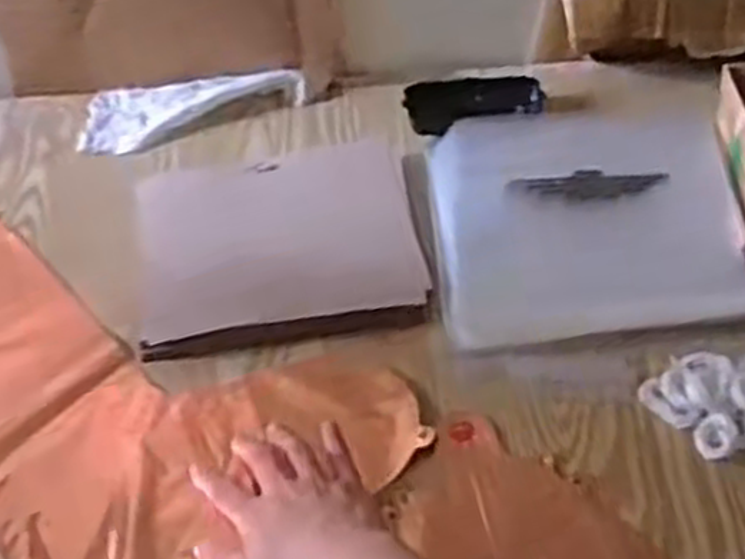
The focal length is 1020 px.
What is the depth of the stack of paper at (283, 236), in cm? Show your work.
Edges: (143, 274), (414, 221)
Physical size ≈ 20.2 cm
Apparent size = √((414 - 143)² + (274 - 221)²) = 276 px
Distance from the camera = focal length · physical size / apparent size = 1020 · 20.2 / 276 = 74.7 cm
